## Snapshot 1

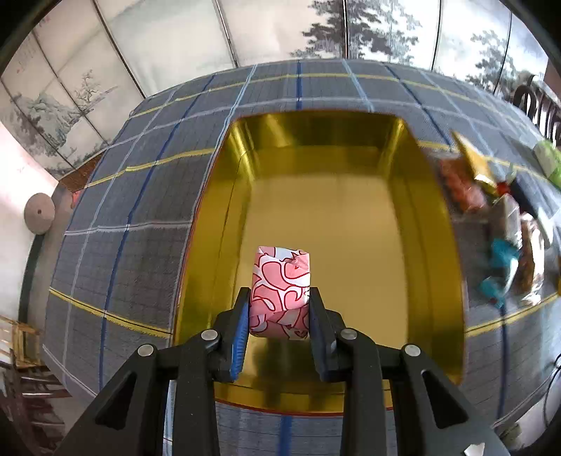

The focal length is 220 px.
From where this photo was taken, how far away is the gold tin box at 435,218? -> Approximately 13.2 centimeters.
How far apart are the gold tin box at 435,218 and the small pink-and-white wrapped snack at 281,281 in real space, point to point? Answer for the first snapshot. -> Approximately 12.5 centimeters.
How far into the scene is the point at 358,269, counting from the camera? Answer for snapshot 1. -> Approximately 15.9 centimeters.
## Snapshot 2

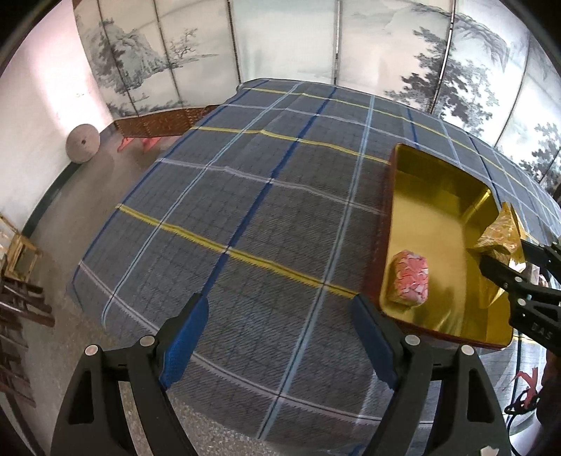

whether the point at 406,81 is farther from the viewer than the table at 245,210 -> Yep.
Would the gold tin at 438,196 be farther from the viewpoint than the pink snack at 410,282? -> Yep.
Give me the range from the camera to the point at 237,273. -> Approximately 20.4 centimeters.
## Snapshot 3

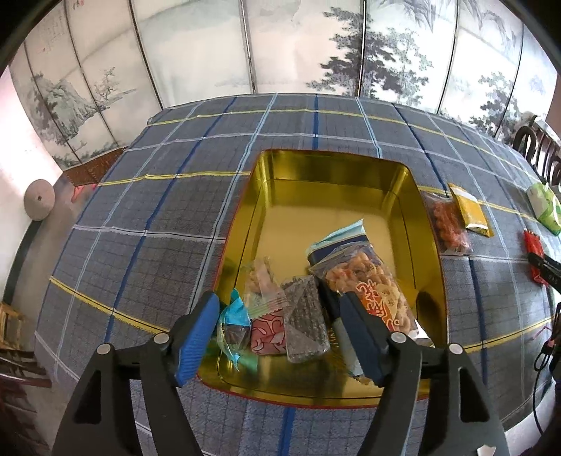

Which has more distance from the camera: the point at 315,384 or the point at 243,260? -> The point at 243,260.
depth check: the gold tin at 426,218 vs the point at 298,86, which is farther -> The point at 298,86.
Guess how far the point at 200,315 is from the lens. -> Approximately 8.8 centimeters.
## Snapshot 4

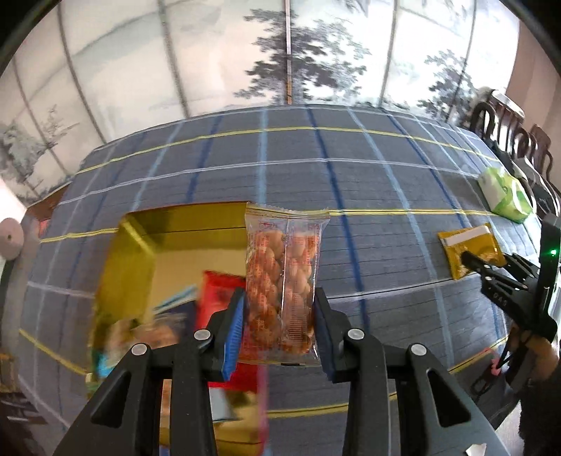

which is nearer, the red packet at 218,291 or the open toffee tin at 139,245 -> The red packet.
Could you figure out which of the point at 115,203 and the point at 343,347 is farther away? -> The point at 115,203.
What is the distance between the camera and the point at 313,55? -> Approximately 64.0 centimeters.
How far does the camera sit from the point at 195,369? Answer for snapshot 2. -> Approximately 15.3 centimeters.
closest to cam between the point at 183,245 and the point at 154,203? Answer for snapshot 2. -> The point at 183,245.
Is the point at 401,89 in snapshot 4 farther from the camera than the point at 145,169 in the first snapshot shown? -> Yep.
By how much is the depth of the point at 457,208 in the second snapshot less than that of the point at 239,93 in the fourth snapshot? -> 54.6 centimeters.
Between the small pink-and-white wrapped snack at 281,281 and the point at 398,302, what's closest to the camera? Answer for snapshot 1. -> The small pink-and-white wrapped snack at 281,281.
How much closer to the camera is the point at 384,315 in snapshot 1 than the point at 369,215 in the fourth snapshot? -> 11.9 centimeters.
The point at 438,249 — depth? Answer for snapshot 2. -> Approximately 20.6 centimeters.
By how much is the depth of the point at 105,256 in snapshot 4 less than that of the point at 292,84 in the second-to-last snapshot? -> 56.5 centimeters.
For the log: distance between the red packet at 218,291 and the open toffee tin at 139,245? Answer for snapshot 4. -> Approximately 14.5 centimeters.
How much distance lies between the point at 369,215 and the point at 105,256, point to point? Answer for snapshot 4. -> Approximately 37.4 centimeters.
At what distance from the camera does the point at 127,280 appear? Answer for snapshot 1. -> Approximately 18.5 centimeters.
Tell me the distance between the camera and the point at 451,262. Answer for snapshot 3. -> Approximately 18.9 centimeters.
